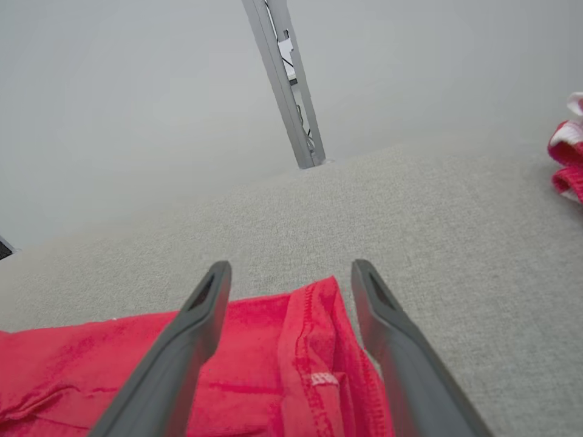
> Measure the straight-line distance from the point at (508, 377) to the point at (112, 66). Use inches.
About 31.8 inches apart.
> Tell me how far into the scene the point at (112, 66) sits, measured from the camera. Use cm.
It's roughly 64.3 centimetres from the lens.
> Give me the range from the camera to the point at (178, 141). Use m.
Roughly 0.729 metres from the viewpoint.
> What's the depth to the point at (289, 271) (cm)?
About 23.6 centimetres.
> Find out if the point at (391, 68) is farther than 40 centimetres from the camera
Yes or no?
yes
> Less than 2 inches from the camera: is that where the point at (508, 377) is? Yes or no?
no
